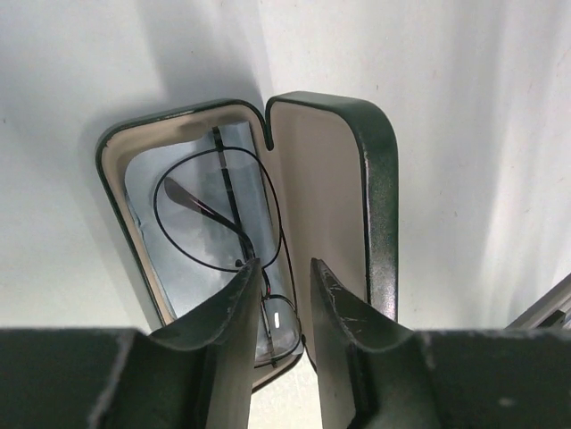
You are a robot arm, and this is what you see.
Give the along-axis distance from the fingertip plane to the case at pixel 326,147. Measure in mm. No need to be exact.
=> 8 millimeters forward.
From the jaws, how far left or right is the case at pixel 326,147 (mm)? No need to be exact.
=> I'd say 14 millimeters to the right.
